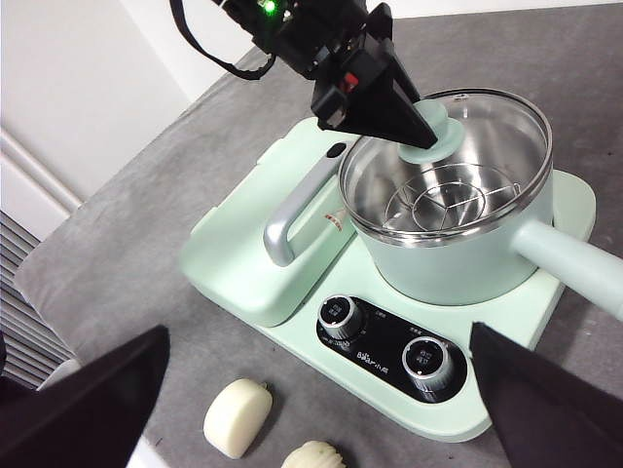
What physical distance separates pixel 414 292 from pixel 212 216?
25.1cm

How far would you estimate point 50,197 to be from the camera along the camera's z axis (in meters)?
1.423

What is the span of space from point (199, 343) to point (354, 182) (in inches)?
10.81

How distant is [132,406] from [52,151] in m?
1.540

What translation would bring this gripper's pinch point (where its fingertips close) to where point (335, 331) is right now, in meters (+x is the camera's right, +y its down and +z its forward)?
(0.012, 0.051, 0.235)

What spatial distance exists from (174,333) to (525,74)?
1.817 ft

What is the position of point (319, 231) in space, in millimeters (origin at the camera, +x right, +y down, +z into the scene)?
(0, -1, 414)

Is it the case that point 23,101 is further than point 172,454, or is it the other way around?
point 23,101

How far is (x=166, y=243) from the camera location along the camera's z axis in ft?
2.158

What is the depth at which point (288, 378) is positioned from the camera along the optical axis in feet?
1.407

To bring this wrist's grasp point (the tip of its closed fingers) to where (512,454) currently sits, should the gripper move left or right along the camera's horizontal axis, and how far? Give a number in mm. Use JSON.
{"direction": "right", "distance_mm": 43}

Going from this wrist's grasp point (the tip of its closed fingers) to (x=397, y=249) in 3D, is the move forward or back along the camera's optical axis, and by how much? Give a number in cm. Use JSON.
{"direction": "forward", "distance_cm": 18.8}

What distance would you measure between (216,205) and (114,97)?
1.024m

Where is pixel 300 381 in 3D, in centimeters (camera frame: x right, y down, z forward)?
(-1.8, 14.3, 42.2)

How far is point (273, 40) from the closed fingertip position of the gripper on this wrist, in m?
0.204

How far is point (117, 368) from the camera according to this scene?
0.096m

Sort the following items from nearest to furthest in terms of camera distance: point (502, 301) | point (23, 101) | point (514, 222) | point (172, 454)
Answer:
1. point (514, 222)
2. point (502, 301)
3. point (172, 454)
4. point (23, 101)

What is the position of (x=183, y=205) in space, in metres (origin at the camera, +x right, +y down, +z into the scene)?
(-0.219, -0.044, 0.709)

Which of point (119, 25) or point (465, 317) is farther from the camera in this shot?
point (119, 25)

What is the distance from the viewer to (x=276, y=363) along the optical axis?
44.6cm

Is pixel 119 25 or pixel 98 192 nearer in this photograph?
pixel 98 192

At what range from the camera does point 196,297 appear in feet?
1.824

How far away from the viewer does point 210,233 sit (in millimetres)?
478

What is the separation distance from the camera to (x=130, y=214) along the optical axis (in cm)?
75.6

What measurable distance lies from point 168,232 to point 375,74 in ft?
1.622

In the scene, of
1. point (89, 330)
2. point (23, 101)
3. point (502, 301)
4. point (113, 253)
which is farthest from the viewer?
point (23, 101)

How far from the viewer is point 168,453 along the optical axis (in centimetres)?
43.0
